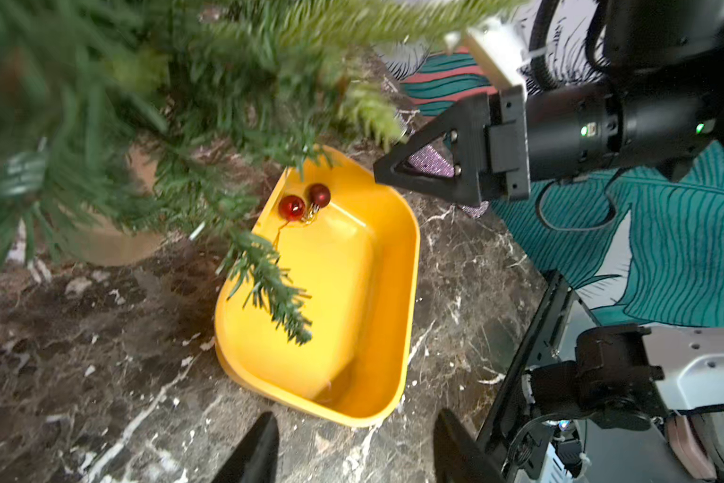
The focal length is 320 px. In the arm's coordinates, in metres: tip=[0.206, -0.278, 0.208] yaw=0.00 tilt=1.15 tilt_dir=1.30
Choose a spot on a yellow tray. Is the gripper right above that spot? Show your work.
Yellow tray: at (351, 257)
Spot straight below the gripper: (216, 460)
Gap right in the image ≈ 0.109 m
Gap up in the image ≈ 0.197 m
Image right, in the arm's axes = (cos(yaw), sin(yaw)) = (cos(0.00), sin(0.00)) = (1.000, 0.000)
Image up, in the arm's axes = (-sin(yaw), cos(yaw)) = (0.000, 1.000)
Move = gap right × image right + gap up × image up = 0.109 × (1.000, 0.000) + 0.197 × (0.000, 1.000) = (0.109, 0.197) m
Goal = tip + move = (0.206, -0.278) + (0.109, 0.197) = (0.315, -0.081) m
Length of the move = √(0.109² + 0.197²) = 0.225 m
Lined up (within 0.02 m)? 0.225 ≥ 0.02, so no
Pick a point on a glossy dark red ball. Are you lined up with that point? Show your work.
Glossy dark red ball: at (291, 208)
Spot straight below the gripper: (216, 460)
Gap right in the image ≈ 0.023 m
Gap up in the image ≈ 0.218 m
Image right, in the arm's axes = (cos(yaw), sin(yaw)) = (cos(0.00), sin(0.00)) = (1.000, 0.000)
Image up, in the arm's axes = (-sin(yaw), cos(yaw)) = (0.000, 1.000)
Move = gap right × image right + gap up × image up = 0.023 × (1.000, 0.000) + 0.218 × (0.000, 1.000) = (0.023, 0.218) m
Goal = tip + move = (0.206, -0.278) + (0.023, 0.218) = (0.229, -0.060) m
Length of the move = √(0.023² + 0.218²) = 0.219 m
Lined up (within 0.02 m)? 0.219 ≥ 0.02, so no
